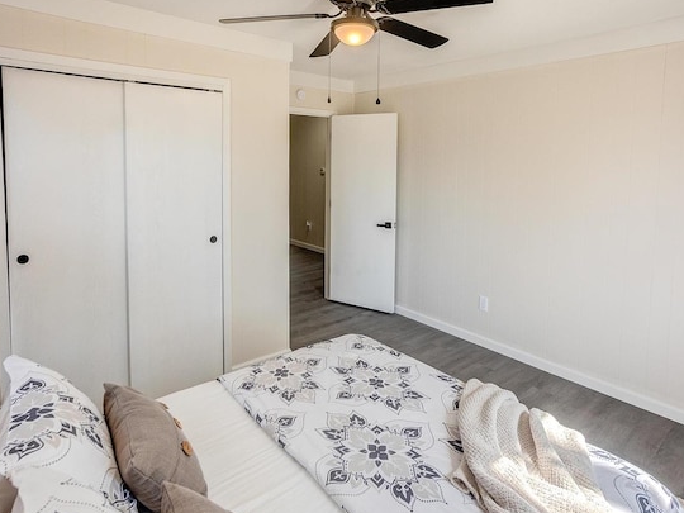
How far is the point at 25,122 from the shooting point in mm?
2377

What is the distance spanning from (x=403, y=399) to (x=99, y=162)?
215cm

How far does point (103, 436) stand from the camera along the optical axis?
4.32 feet

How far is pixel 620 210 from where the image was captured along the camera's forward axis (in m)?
2.95

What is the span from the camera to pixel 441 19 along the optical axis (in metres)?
2.68

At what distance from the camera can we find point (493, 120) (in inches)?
143

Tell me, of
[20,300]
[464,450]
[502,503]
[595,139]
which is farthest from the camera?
[595,139]

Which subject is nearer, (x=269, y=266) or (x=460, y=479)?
(x=460, y=479)

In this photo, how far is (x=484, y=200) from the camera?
12.4ft

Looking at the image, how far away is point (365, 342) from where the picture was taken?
98.4 inches

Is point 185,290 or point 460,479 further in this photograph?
point 185,290

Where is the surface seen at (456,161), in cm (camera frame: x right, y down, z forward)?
(101, -84, 396)

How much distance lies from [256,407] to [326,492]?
0.53 meters

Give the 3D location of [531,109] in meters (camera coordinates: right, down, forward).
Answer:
(1.43, -1.11, 3.37)

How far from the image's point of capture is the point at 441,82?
3985 mm

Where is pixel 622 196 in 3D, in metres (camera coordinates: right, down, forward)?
(1.84, -0.39, 2.93)

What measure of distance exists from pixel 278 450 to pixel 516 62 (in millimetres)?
3213

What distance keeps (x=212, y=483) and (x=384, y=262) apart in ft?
11.2

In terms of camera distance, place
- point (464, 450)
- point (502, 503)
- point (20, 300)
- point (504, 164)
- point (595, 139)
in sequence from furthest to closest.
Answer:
point (504, 164) → point (595, 139) → point (20, 300) → point (464, 450) → point (502, 503)

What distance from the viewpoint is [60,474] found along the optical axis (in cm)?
98

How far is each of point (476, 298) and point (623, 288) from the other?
119 centimetres

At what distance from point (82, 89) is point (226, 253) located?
50.6 inches

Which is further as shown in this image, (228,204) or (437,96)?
(437,96)
